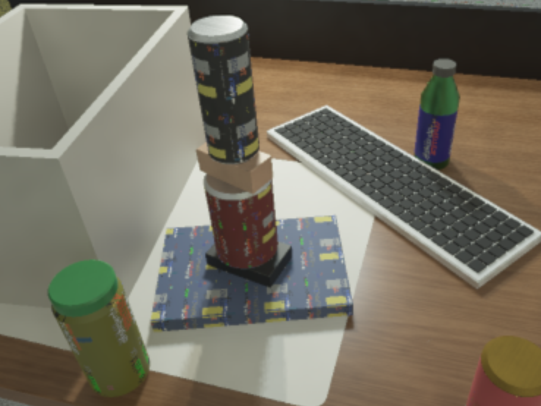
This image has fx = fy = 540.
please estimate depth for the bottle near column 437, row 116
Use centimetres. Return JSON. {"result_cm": 74.6}
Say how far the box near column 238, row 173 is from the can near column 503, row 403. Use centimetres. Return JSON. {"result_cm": 31.3}
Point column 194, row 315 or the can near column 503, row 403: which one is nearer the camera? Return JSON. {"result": "can near column 503, row 403"}
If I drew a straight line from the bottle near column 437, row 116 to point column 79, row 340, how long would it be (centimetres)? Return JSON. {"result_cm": 53.7}
